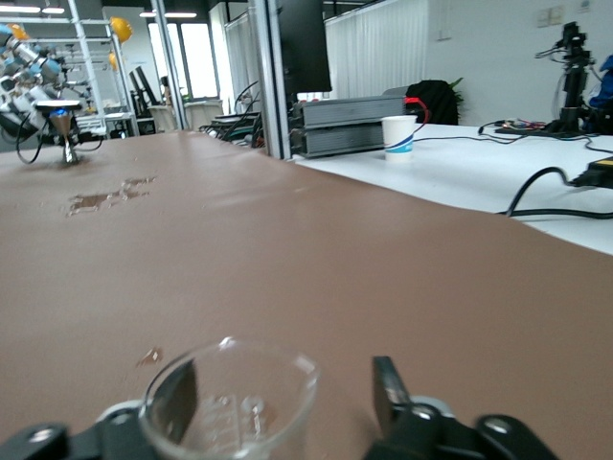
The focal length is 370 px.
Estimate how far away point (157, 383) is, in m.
0.201
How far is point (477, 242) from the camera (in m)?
0.334
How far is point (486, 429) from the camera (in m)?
0.099
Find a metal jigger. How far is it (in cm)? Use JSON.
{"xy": [60, 120], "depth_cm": 95.2}
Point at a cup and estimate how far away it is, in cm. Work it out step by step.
Pixel: (398, 128)
Opposite edges: (384, 138), (412, 138)
Size in pixels = 412 − 384 = 28 px
Real size ≈ 5.4 cm
Depth = focal length × real size / size in pixels = 370 × 5.4 / 28 = 71.4 cm
